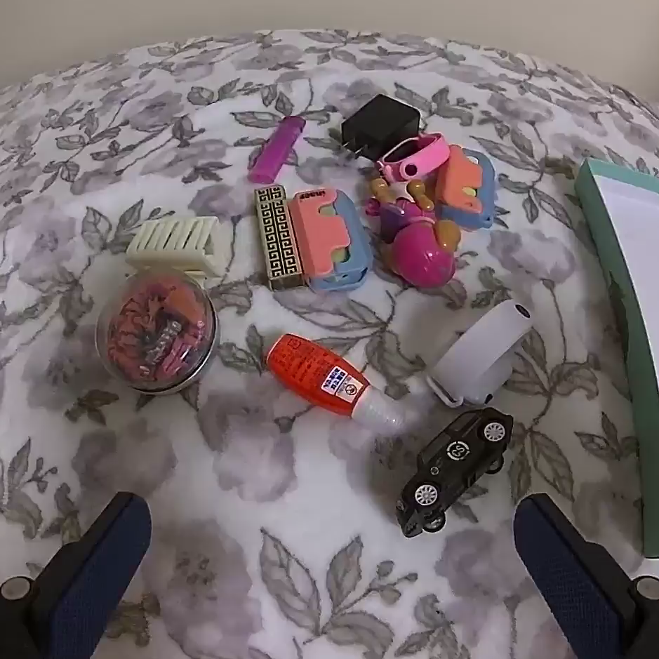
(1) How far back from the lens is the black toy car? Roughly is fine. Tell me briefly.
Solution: Close to 19 centimeters.
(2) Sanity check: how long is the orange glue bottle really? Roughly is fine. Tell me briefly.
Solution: 8 centimeters or so.
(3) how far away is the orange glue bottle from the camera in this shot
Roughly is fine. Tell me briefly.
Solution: About 22 centimeters from the camera.
